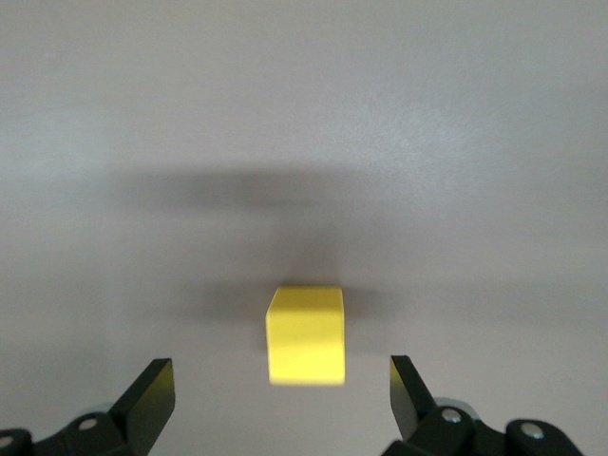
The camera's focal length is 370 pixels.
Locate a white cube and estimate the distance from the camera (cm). I can't find the white cube in this picture.
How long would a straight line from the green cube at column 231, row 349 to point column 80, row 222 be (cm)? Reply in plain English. This image doesn't seem to have a green cube in it.
nearer the camera? the small bright-yellow cube or point column 185, row 326
Reply in plain English. That would be the small bright-yellow cube.
